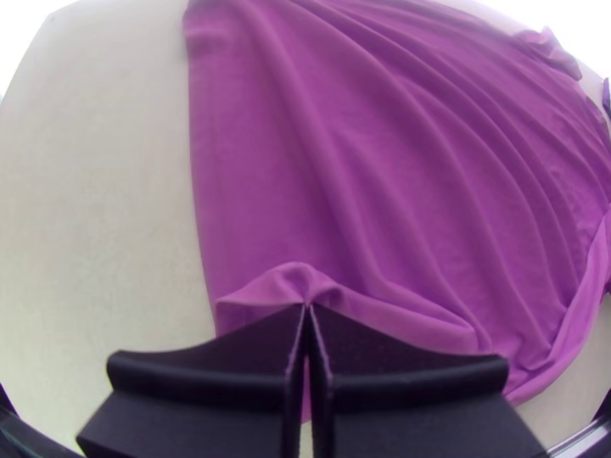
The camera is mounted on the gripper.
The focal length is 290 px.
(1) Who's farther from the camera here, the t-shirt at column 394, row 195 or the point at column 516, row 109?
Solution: The point at column 516, row 109 is the farther one.
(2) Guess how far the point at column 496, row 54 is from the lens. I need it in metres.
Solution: It's 0.250 m away.
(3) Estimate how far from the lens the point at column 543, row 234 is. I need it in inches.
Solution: It's 7.8 in away.
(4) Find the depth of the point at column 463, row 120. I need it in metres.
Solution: It's about 0.209 m away.
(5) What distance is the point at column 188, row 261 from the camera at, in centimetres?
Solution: The camera is 16.2 cm from the point at column 188, row 261.
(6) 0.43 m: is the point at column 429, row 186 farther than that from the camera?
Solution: no
